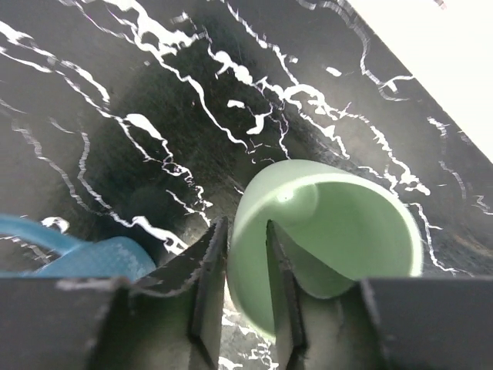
Imagine wiping the image blank with a sideways stroke beginning at the right border. Does the green tumbler at (347, 220) vanish ahead of the centre point?
(A) yes
(B) no
A
Should the operator aim the camera further left or right to push the light blue mug at (117, 256) out of the frame sooner?
(A) right
(B) left
A
If the photo were rotated 180 degrees, would the green tumbler at (347, 220) be to the right or left of the light blue mug at (117, 256)?
(A) right
(B) left
B
